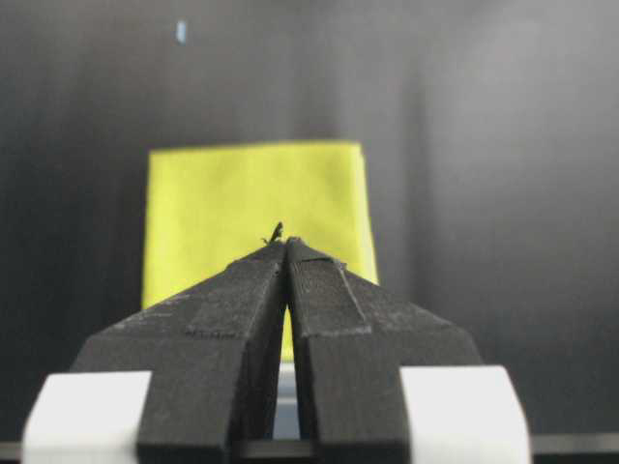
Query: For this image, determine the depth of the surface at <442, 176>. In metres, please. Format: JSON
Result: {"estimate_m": 0.426}
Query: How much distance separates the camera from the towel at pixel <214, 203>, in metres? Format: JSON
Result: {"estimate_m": 0.402}
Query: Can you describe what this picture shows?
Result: A dark two-fingered gripper points towards a flat, bright square of cloth-like material lying on a dark, slightly shiny surface.
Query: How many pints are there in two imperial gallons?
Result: 16 pints
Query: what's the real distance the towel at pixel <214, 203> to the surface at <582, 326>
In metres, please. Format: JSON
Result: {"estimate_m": 0.249}
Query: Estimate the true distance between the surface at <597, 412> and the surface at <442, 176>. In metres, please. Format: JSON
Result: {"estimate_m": 0.178}
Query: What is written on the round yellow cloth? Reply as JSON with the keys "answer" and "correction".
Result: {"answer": null, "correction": "The yellow cloth-like piece is roughly square, not round, and no writing can be seen on it."}
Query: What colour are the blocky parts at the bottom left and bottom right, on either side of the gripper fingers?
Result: White
